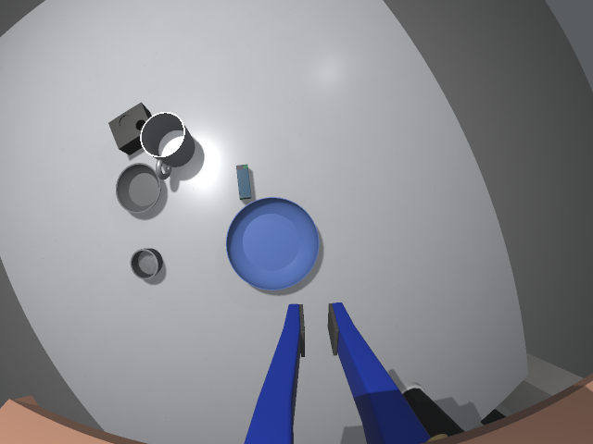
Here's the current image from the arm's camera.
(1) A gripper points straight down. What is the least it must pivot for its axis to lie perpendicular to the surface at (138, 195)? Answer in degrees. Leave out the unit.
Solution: 0
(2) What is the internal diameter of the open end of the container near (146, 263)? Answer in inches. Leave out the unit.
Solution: 1.9
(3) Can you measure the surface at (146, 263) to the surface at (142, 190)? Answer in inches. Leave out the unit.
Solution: 5.2
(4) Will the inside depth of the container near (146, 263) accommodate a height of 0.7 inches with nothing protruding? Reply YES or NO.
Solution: YES
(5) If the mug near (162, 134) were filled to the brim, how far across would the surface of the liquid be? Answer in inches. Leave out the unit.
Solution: 2.7
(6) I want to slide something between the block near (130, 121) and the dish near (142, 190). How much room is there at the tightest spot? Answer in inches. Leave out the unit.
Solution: 1.2
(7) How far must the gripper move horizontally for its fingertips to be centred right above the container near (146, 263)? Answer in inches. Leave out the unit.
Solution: 8.4
